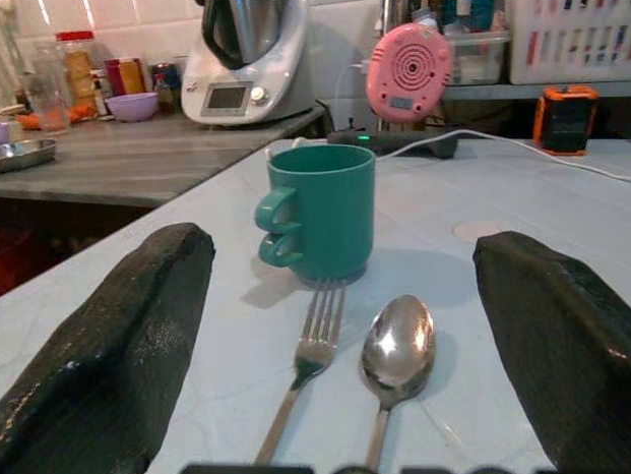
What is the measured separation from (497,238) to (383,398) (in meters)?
0.141

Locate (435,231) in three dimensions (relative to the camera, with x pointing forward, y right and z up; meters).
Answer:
(0.381, 0.110, 0.005)

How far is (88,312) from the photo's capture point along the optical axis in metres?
0.062

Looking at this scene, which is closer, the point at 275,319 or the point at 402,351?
the point at 402,351

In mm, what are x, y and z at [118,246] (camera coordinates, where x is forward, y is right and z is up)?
(407, -196, -9)

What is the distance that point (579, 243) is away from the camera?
344mm

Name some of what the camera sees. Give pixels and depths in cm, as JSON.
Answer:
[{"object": "mug", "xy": [321, 208], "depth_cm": 27.1}]

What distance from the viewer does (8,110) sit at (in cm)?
115.9

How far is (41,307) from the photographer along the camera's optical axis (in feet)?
1.026

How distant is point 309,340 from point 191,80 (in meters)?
0.864

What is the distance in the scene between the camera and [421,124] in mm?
671

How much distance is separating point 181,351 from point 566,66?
71.1 cm

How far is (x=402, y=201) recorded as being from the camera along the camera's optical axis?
1.489 ft

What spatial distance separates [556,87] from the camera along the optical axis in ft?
1.906

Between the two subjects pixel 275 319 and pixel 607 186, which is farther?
pixel 607 186

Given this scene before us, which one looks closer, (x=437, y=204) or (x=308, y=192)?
(x=308, y=192)

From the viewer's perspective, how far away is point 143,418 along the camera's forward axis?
66mm

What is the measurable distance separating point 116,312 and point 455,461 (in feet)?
0.561
